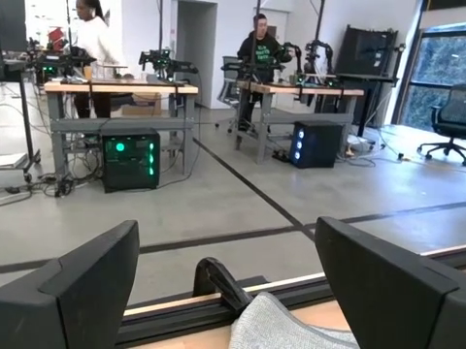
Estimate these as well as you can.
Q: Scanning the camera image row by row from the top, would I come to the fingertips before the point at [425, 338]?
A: Yes.
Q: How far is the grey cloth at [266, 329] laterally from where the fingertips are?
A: Something like 2.0 inches right.
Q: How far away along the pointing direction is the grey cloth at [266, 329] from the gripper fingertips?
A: 4.7 inches in the pointing direction.
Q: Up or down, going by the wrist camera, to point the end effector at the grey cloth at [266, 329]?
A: Shift down.
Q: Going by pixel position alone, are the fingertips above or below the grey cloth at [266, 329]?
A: The fingertips appear above the grey cloth at [266, 329] in the picture.
